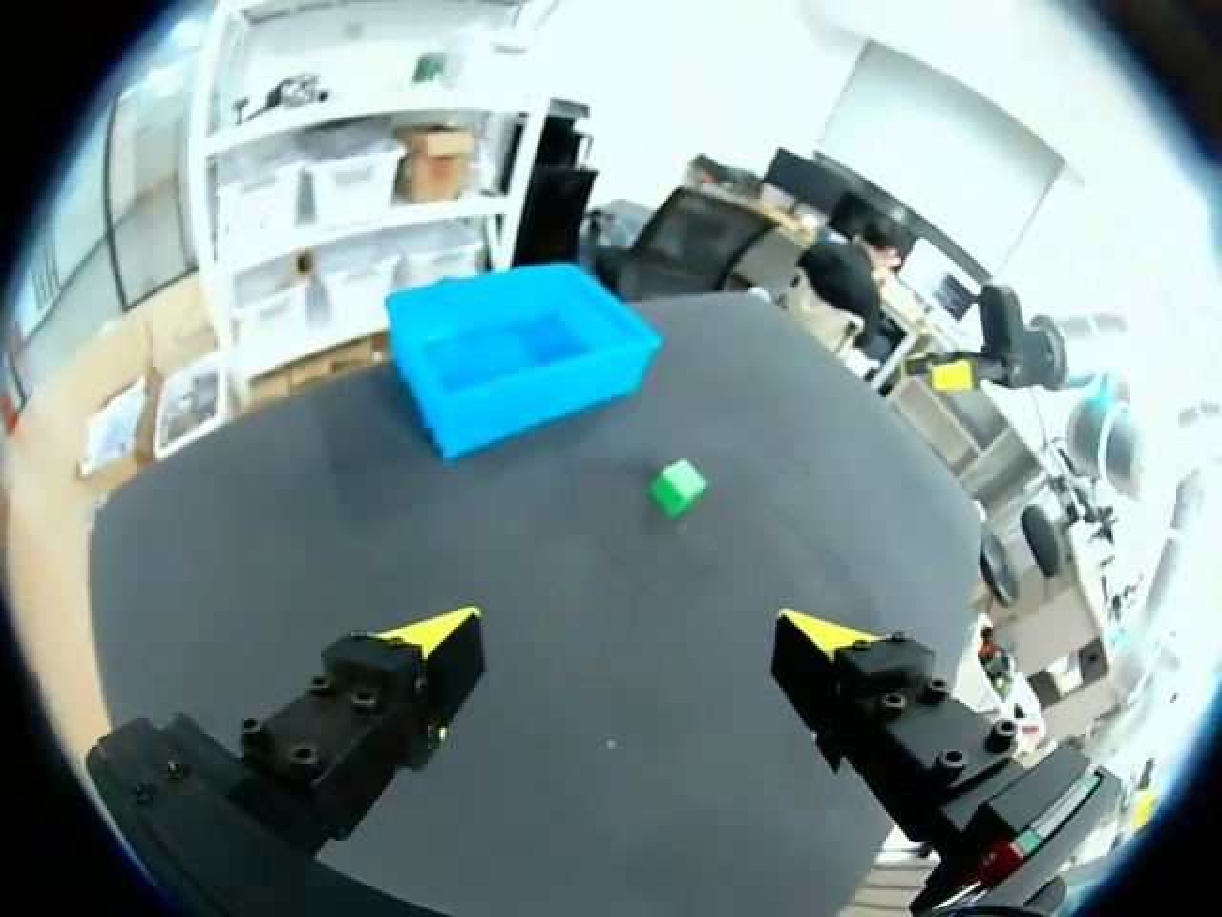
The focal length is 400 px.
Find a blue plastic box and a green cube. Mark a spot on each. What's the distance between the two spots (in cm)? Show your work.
Blue plastic box: at (499, 354), depth ≈ 40.2 cm
Green cube: at (676, 488), depth ≈ 33.1 cm
Offset across the image ≈ 22.4 cm
Depth offset = 40.2 - 33.1 = 7.1 cm
Straight-line distance = sqrt(offset across the image^2 + depth offset^2) = sqrt(22.4^2 + 7.1^2) = 23.5 cm
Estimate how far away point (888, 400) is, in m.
2.198
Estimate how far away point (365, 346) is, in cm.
122.8
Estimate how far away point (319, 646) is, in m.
0.182
